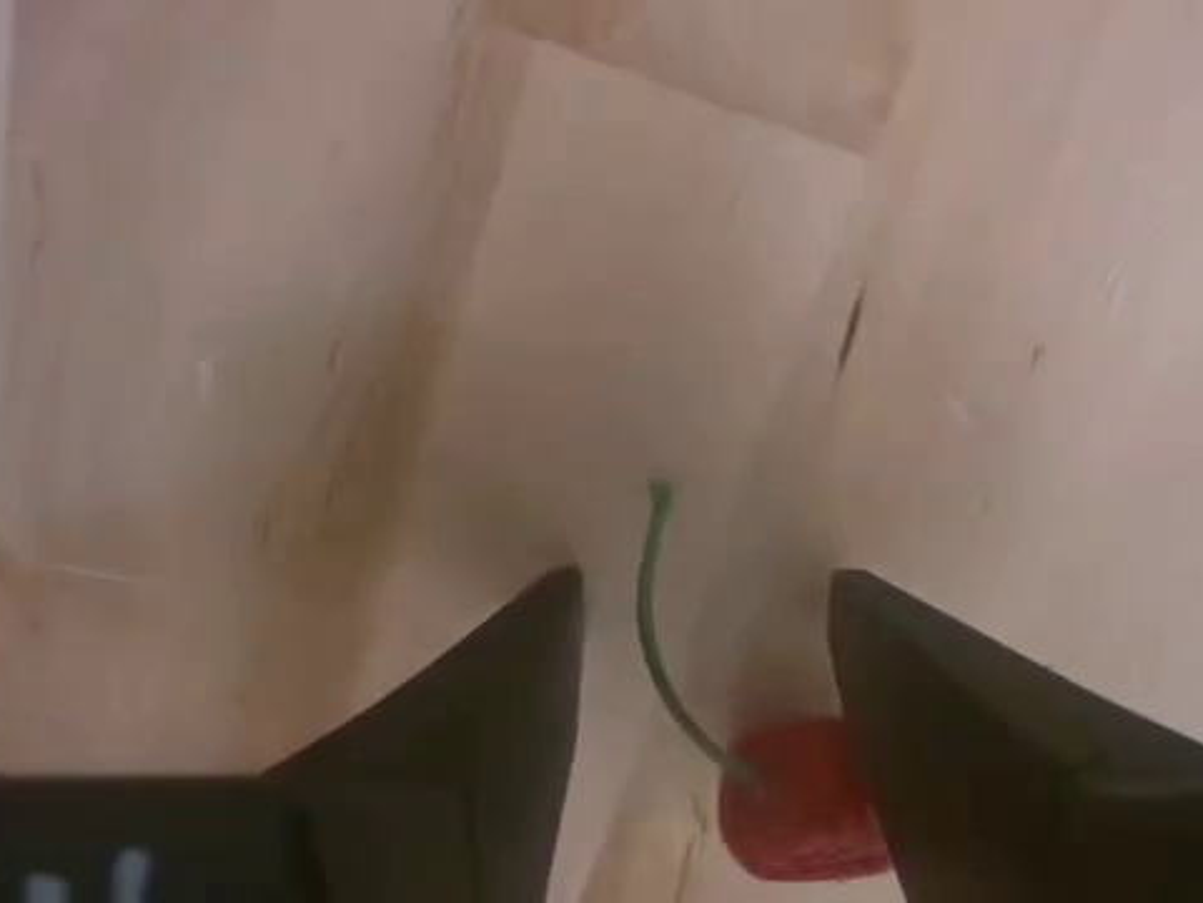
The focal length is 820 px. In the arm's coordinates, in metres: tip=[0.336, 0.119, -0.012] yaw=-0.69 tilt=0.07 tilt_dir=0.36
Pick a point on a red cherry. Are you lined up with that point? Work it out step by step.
Red cherry: at (800, 801)
Where the gripper would land: (719, 591)
Error right in the image ~ 0.010 m
Error up in the image ~ -0.023 m
Image right, in the arm's axes = (cos(yaw), sin(yaw)) = (cos(-0.69), sin(-0.69)) = (0.771, -0.637)
Image up, in the arm's axes = (-sin(yaw), cos(yaw)) = (0.637, 0.771)
Move = error right * image right + error up * image up = 0.010 * (0.771, -0.637) + (-0.023) * (0.637, 0.771) = (-0.007, -0.024) m
New position = tip + move = (0.336, 0.119) + (-0.007, -0.024) = (0.329, 0.095) m
Length of the move = sqrt((-0.007)**2 + (-0.024)**2) = 0.025 m
Lined up (within 0.02 m)? 0.025 >= 0.02, so no
